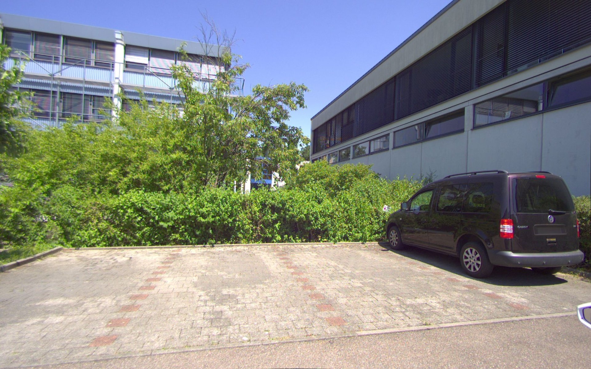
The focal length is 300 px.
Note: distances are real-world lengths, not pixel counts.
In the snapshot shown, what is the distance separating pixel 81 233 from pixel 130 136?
282cm

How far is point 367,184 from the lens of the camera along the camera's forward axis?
1213 centimetres

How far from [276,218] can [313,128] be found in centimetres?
2636

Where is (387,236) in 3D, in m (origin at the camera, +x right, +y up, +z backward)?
(2.44, -1.29, -8.19)

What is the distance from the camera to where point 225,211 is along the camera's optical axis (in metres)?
7.88

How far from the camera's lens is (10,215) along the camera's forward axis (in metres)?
6.86

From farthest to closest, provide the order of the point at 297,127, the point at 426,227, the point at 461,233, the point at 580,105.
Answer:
the point at 297,127
the point at 580,105
the point at 426,227
the point at 461,233

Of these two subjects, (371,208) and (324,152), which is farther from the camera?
(324,152)

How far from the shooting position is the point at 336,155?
84.6 feet

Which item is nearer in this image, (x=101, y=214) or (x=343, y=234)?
(x=101, y=214)

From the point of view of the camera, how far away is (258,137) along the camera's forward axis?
11.2 metres

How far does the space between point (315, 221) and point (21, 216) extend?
705 cm

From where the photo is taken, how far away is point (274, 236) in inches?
328

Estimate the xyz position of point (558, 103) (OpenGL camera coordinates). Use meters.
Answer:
(7.49, 2.31, -8.70)

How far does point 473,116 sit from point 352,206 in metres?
6.73

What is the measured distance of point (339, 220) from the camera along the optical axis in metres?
8.93

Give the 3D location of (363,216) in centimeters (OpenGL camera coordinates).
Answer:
(198, -85, -911)

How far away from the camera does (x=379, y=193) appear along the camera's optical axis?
1136 centimetres

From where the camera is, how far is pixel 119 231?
24.8 feet

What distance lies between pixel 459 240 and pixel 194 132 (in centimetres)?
777

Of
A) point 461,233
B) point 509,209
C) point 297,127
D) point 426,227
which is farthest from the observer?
point 297,127

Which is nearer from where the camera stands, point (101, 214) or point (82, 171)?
point (101, 214)

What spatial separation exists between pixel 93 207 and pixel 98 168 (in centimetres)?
151
